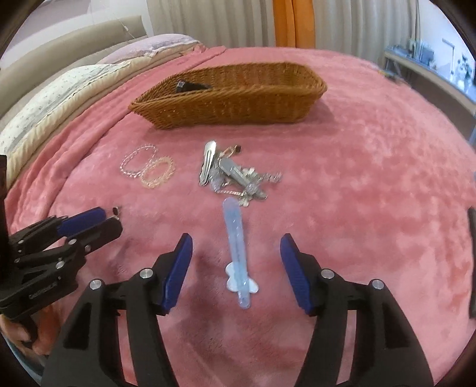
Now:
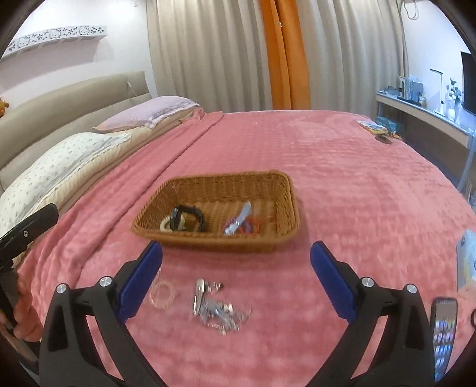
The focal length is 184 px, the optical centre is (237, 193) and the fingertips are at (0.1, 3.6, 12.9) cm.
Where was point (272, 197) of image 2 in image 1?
[288, 83]
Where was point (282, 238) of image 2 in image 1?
[311, 90]
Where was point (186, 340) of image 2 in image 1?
[188, 218]
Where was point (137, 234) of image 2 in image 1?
[135, 109]
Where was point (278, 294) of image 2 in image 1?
[312, 158]
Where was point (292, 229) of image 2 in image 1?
[320, 86]
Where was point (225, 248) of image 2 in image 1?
[242, 109]
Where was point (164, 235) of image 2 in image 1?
[168, 98]
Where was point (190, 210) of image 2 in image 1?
[197, 85]
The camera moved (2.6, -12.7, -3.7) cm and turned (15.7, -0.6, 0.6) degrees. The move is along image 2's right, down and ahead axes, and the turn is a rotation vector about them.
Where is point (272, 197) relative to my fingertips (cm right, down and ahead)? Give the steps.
Match in image 1: (288, 83)
Lens distortion: too large to triangulate
Estimated depth ≈ 38.5 cm
Right of the camera = (x − centre x) × depth / focal length = (272 − 237) × 38.5 / 184 = 7.3 cm
Down from the camera = (y − centre y) × depth / focal length = (197 − 193) × 38.5 / 184 = 0.8 cm
Offset = (right, down, depth) − fingertips = (7.3, 0.8, 38.5) − (0.1, 3.6, 12.9) = (7.2, -2.8, 25.6) cm
Between the fingers? no
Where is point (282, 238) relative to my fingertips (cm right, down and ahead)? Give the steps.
Match in image 1: (311, 90)
Lens distortion: too large to triangulate
Estimated depth ≈ 23.4 cm
Right of the camera ≈ 6.0 cm
Down from the camera ≈ 6.0 cm
Offset = (right, down, depth) − fingertips = (6.0, 6.0, 23.4) − (0.1, 3.6, 12.9) = (5.9, 2.4, 10.5) cm
Between the fingers? no
